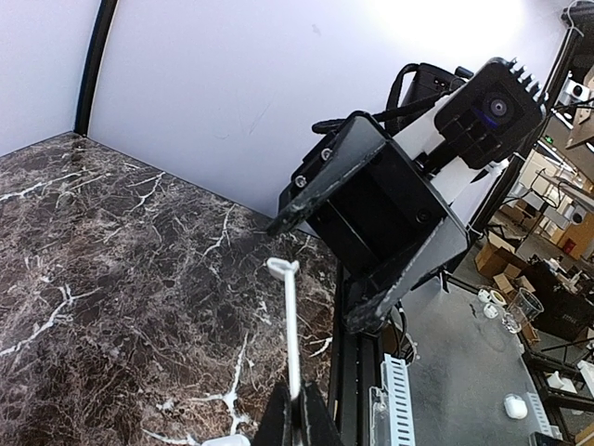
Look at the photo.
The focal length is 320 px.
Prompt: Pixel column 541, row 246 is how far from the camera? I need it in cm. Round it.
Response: 369 cm.

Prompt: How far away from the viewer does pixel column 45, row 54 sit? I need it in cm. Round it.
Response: 48 cm.

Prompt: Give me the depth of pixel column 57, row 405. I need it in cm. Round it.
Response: 21 cm.

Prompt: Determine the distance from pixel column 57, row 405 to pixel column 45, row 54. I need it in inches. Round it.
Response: 27 in.

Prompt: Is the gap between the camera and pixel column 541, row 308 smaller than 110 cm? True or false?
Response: True.

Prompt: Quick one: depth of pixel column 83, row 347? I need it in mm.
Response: 271 mm.

